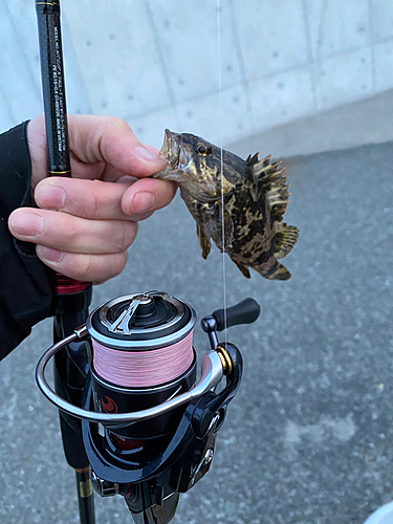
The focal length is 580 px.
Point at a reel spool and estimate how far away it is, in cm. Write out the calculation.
Pixel: (142, 358)
Edges: (131, 445), (146, 293)
Span in the image = √((146 - 131)² + (445 - 293)²) = 153 px
Actual span ≈ 5.9 cm
Distance from the camera = focal length × actual span / span in the image = 580 × 5.9 / 153 = 22.4 cm
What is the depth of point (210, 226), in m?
0.32
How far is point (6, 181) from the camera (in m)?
0.30
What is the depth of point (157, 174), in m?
0.30
